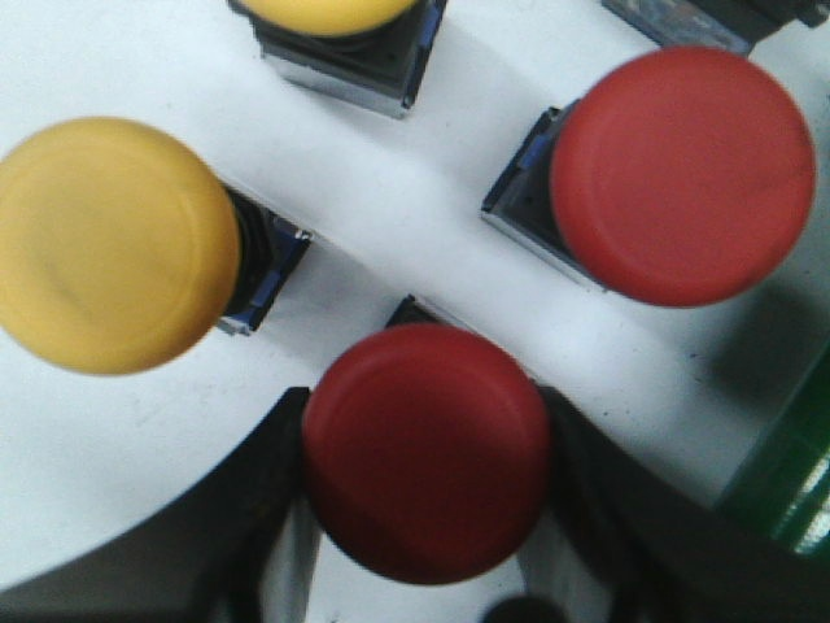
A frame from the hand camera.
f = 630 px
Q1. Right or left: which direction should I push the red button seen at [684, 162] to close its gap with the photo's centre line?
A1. left

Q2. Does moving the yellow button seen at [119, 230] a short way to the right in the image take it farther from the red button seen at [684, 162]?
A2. no

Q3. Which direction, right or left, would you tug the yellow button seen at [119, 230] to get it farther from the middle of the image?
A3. left

